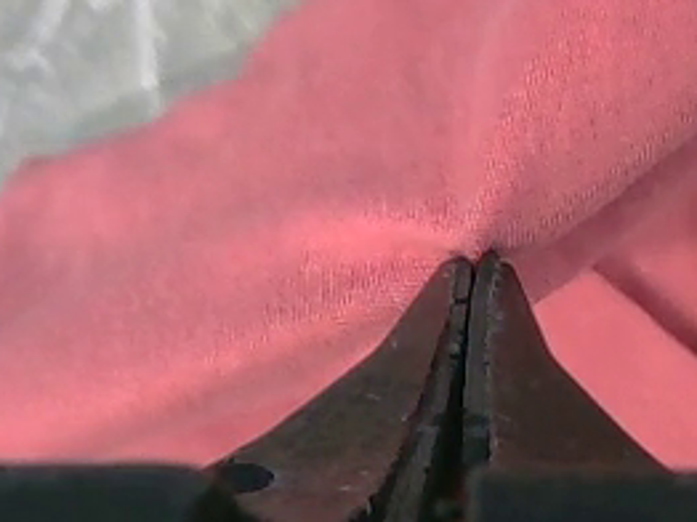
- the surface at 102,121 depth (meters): 0.288
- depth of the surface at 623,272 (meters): 0.238
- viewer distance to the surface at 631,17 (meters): 0.174
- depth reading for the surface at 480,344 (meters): 0.111
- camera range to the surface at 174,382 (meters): 0.255
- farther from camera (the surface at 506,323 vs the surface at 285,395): surface at 285,395
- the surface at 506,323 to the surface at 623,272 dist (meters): 0.129
